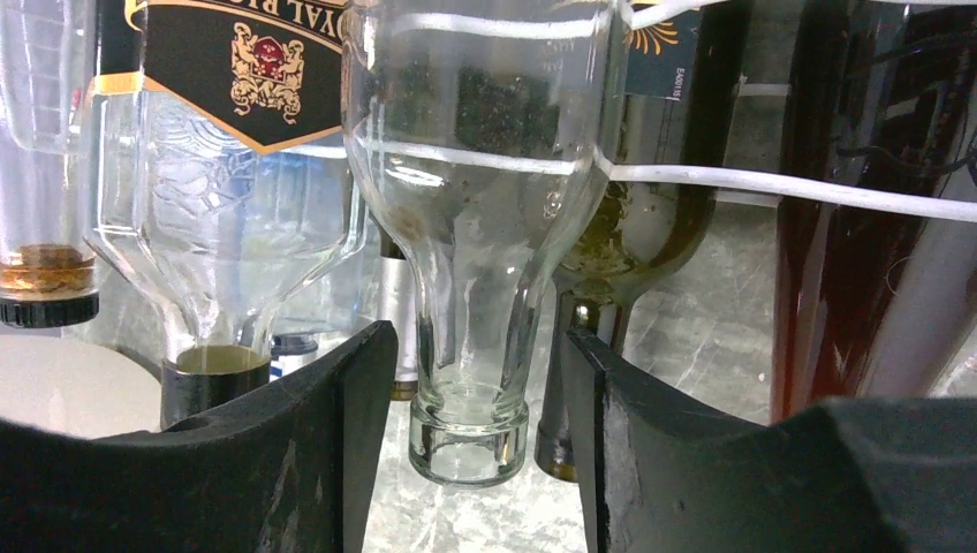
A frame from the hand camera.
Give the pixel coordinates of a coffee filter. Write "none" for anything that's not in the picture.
none
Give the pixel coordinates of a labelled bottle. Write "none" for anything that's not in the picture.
(219, 173)
